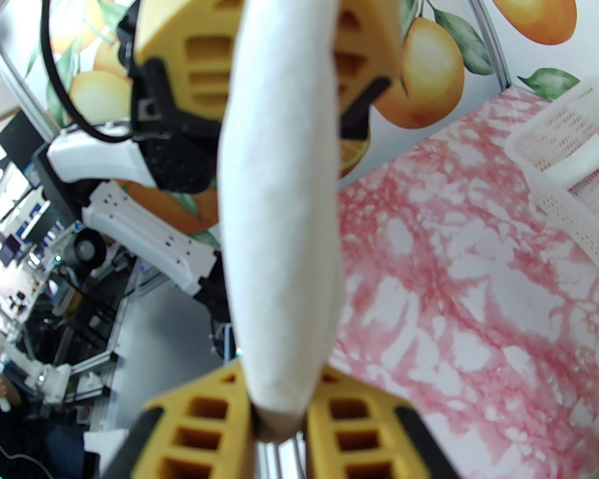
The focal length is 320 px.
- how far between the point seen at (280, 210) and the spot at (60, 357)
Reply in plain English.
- My estimate is 3.573 m.
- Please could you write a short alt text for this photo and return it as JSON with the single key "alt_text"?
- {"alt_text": "Yellow robot gripper fingers holding a long white item beside a red and white marbled surface, with a fruit-patterned backdrop behind."}
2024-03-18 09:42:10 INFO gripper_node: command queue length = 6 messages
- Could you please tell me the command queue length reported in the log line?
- 6 messages
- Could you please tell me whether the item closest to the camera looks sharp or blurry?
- Somewhat blurry
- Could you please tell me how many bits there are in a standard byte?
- Eight bits
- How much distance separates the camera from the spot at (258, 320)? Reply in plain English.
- Estimated at 0.056 m.
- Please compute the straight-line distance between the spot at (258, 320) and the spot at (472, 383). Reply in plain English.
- 0.322 m
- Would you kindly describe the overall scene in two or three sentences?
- A gripper with yellow, slotted fingers holds a long white item close to the camera, and another robot arm with a similar yellow gripper is visible behind it. To the right is a surface with a red and white marbled pattern and a white perforated basket, in front of a backdrop printed with orange fruit and green leaves. A cluttered workspace can be seen on the left.
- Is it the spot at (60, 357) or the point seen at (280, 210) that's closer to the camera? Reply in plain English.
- The nearer one is the point seen at (280, 210).
